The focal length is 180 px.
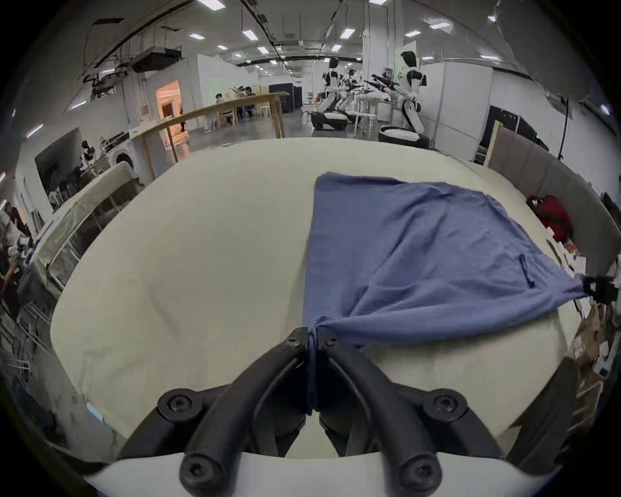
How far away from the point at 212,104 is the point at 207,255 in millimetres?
1741

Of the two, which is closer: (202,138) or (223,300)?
(223,300)

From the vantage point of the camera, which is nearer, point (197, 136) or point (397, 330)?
point (397, 330)

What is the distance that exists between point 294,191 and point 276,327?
1.023ft

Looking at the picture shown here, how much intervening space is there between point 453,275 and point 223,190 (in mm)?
524

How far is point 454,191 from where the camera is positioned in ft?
1.236

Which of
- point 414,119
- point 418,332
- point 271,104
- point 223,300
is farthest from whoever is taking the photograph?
point 414,119

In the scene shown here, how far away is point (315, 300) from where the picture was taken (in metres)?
0.205

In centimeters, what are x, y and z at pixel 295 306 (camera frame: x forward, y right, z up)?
(20.8, -1.7, -6.7)

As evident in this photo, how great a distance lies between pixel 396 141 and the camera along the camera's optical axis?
1.971m

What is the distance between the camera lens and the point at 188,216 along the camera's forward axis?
0.362 meters

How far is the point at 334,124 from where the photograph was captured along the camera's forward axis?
9.830 ft

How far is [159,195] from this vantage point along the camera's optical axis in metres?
0.484

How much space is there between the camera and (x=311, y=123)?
3297mm

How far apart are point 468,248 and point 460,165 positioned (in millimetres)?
854

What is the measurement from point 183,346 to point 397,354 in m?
0.237

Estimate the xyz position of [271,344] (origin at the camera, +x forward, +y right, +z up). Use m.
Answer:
(0.176, -0.042, -0.102)

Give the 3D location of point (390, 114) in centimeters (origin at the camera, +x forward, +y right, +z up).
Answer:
(343.8, 194.8, 328.9)

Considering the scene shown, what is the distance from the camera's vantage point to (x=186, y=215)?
0.364 metres

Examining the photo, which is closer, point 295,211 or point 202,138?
point 295,211

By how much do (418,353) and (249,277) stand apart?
22.4 centimetres

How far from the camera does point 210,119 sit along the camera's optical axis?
180.10 inches

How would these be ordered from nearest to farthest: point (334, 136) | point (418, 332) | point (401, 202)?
point (418, 332), point (401, 202), point (334, 136)
